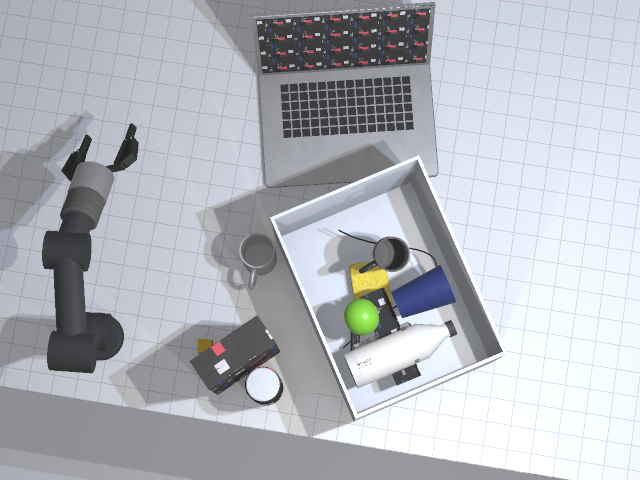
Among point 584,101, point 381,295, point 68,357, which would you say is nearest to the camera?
point 68,357

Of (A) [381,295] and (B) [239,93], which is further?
(B) [239,93]

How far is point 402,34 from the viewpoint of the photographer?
2.712m

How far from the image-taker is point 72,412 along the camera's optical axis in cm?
339.9

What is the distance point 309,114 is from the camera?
2807 mm

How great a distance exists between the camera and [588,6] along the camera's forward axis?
2.850m

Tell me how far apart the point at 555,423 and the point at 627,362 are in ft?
0.615

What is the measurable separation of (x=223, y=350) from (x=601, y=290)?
2.543 feet

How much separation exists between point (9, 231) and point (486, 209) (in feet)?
3.144

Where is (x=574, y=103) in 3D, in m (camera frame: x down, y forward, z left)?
(-0.277, 2.819, -0.517)

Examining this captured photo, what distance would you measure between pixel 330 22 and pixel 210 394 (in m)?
0.762

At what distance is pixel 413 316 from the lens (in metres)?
2.750

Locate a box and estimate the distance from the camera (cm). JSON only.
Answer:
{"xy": [235, 356], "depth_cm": 253.5}

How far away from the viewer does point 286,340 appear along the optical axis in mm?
2747

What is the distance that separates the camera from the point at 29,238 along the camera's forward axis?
2.784 meters

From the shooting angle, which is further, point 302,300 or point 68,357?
point 302,300

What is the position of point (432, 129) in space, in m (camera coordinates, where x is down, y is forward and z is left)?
(-0.223, 2.800, -0.227)

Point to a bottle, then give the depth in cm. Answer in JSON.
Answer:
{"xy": [396, 351], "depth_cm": 257.4}

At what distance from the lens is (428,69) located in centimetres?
282.0
